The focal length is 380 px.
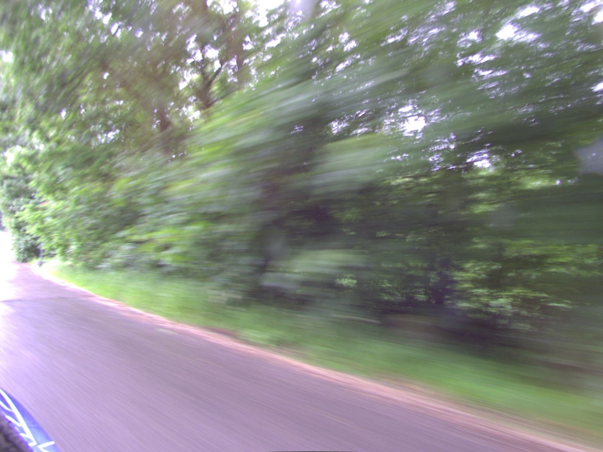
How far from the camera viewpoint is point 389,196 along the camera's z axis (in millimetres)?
5295

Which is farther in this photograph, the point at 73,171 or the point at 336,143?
the point at 73,171

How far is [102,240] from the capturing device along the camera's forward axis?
15213 millimetres

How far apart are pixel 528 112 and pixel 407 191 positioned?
300 centimetres

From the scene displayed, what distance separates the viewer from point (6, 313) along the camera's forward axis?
25.7 feet

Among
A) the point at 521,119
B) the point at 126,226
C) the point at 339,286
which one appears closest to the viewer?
the point at 521,119

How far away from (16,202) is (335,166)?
77.2 feet

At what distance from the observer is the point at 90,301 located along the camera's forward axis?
9595mm

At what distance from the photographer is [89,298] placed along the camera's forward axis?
10.0 meters

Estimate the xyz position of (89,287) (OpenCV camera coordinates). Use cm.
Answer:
(-615, 174, 1120)

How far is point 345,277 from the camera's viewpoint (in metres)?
6.92

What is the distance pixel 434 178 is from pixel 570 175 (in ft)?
12.9

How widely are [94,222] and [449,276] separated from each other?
10.8 metres

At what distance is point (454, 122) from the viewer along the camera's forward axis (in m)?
3.03

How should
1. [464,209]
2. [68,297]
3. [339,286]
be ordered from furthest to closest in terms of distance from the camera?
[68,297] > [464,209] > [339,286]

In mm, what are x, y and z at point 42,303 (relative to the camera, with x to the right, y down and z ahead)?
(-6128, 1773, 9126)

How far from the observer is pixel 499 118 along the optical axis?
9.31ft

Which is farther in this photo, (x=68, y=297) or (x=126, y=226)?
(x=126, y=226)

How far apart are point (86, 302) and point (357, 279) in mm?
6809

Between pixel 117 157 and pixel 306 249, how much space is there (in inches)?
366

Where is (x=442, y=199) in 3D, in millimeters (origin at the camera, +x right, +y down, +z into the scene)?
(2950, -538, 7764)

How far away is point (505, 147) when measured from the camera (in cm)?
309
